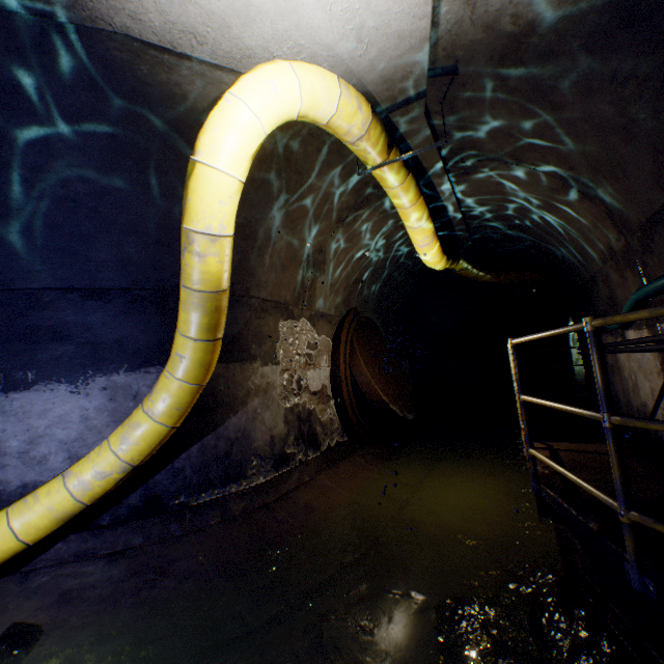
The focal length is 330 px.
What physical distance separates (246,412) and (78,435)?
1.80 meters

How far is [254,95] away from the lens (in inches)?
96.9

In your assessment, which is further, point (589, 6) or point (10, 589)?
point (10, 589)

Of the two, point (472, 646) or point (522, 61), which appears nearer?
point (472, 646)

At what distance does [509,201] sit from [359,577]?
563cm

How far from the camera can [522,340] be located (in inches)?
109

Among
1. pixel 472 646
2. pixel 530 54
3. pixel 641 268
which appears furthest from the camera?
pixel 641 268

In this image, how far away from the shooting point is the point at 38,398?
3465mm

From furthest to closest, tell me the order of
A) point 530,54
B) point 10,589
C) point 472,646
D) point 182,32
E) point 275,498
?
point 275,498 > point 10,589 > point 530,54 > point 182,32 > point 472,646

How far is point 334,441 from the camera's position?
630cm

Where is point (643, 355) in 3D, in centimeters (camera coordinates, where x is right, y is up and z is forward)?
(380, -28, 404)

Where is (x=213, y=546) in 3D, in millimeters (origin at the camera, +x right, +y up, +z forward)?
(-1266, -2284, 3539)

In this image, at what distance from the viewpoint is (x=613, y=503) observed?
1741 mm

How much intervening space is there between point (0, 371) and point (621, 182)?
643 cm

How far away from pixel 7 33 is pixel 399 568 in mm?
5736

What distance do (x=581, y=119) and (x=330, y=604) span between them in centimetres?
490

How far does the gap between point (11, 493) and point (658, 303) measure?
22.3ft

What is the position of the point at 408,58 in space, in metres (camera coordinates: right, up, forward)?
(0.67, 2.40, 2.91)

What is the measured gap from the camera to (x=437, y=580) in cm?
321

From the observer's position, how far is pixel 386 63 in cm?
295

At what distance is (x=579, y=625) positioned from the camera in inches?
86.8

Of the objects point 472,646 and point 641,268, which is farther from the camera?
point 641,268

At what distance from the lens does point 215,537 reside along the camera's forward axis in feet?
11.9
